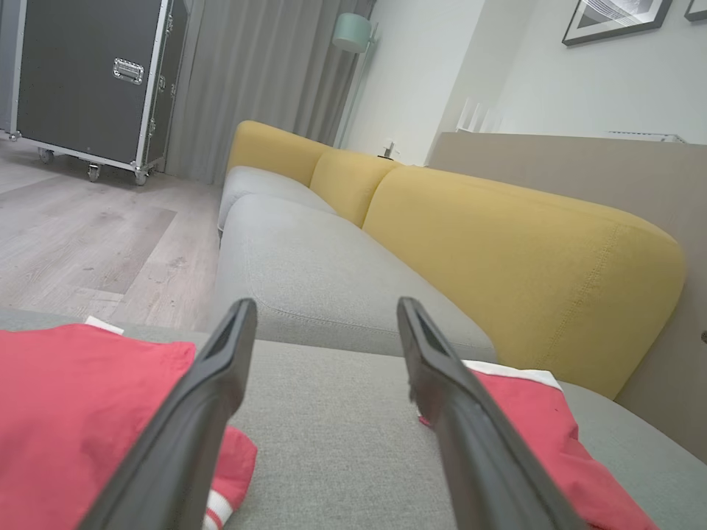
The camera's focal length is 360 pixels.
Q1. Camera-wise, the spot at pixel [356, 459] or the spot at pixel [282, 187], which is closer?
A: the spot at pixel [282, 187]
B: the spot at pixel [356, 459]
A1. B

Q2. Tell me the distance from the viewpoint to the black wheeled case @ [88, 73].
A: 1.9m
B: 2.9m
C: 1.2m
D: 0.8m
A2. A

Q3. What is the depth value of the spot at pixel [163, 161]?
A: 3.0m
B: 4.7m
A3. A

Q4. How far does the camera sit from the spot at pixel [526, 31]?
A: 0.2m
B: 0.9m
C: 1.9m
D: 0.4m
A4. C

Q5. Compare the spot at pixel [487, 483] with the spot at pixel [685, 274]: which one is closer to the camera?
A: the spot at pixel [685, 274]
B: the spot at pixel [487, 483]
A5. B

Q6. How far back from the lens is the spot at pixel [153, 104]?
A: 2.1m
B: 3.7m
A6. A

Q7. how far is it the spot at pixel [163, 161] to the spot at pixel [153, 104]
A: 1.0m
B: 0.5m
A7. A

